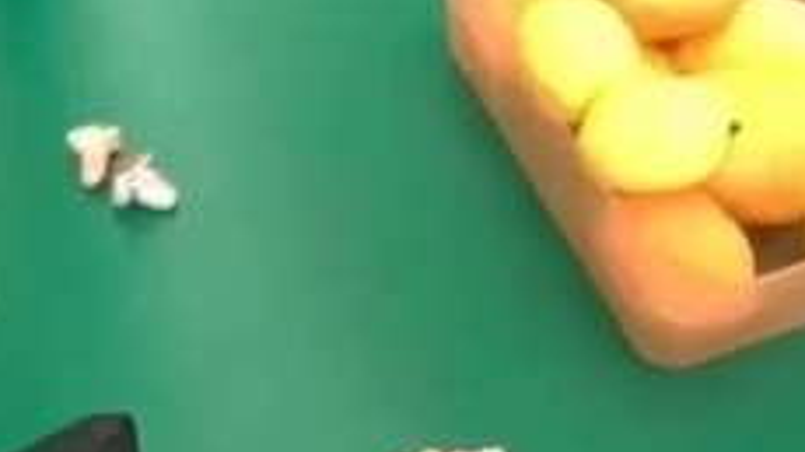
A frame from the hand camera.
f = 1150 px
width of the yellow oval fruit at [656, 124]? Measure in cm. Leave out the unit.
6.3
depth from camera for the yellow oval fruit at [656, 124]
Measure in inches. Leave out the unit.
18.8
